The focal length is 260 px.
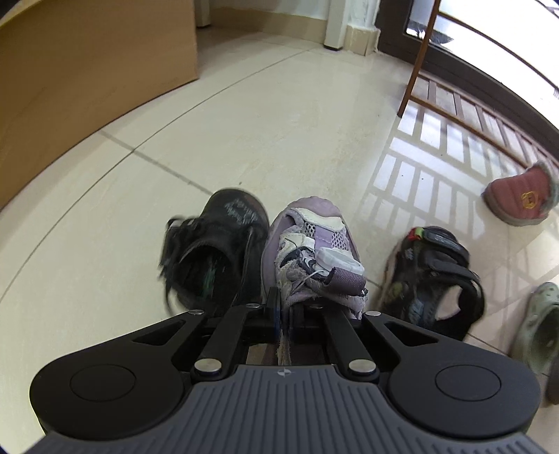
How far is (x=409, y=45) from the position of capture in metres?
0.678

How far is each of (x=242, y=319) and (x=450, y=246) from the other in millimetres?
233

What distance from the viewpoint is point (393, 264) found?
0.857 ft

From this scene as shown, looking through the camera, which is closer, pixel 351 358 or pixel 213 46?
pixel 351 358

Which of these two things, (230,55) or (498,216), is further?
(230,55)

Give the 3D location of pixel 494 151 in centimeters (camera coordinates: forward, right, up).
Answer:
(46.8, 49.9, 19.0)

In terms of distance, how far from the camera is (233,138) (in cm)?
38.3

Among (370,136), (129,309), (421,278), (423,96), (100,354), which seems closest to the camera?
(100,354)

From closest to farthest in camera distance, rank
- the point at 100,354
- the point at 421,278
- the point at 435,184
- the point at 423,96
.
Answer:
the point at 100,354 → the point at 421,278 → the point at 435,184 → the point at 423,96

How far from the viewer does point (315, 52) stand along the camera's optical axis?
0.659 meters

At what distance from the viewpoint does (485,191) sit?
360 mm

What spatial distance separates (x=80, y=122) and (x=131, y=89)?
121mm

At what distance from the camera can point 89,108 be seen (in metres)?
0.345

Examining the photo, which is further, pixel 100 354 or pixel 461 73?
pixel 461 73

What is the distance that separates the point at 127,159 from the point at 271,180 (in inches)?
9.23

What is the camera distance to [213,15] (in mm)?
807

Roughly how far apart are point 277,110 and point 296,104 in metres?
0.045

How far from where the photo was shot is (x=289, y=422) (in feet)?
0.139

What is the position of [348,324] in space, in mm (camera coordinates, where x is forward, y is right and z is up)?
(84, 21, -32)

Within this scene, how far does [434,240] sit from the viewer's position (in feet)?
0.784

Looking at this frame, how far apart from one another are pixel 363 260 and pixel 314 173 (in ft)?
0.452

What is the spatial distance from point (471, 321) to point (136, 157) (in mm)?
473

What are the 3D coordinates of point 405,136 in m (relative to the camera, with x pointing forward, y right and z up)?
(0.430, 0.217, 0.172)
